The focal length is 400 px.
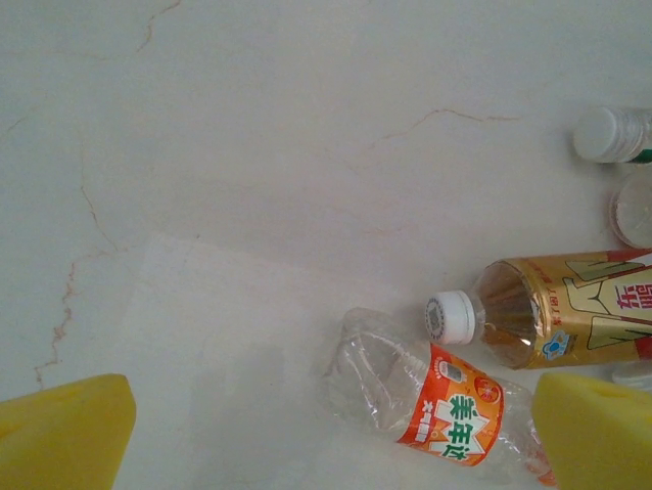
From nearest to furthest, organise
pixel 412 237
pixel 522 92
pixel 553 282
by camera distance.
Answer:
pixel 553 282 → pixel 412 237 → pixel 522 92

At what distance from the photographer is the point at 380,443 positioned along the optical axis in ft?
0.77

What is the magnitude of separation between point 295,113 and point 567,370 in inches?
10.10

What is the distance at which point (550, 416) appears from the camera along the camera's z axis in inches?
3.45

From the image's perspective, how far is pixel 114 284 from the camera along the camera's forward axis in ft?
0.77

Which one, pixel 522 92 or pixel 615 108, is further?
pixel 522 92

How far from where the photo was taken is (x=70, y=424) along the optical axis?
7.4cm

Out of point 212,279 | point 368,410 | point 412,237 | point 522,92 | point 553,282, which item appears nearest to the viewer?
point 368,410

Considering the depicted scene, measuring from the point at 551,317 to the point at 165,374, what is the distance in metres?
0.21

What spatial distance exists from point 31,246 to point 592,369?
0.36 m

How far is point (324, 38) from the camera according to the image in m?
0.31

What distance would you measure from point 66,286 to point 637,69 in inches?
19.14

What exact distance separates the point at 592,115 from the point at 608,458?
299 mm

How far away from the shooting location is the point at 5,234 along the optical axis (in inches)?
9.20

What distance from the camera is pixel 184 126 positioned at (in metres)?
0.27

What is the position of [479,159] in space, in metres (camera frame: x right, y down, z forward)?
(0.117, -0.065, 0.303)

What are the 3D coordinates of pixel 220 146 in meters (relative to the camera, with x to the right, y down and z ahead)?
(-0.072, -0.067, 0.272)

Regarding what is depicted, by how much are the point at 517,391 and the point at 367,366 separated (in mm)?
82

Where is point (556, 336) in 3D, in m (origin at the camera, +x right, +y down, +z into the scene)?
(0.120, 0.047, 0.207)

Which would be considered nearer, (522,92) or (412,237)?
(412,237)

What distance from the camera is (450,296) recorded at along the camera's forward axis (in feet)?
0.74

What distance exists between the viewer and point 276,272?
25.4 cm

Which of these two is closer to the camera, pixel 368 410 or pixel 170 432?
pixel 368 410
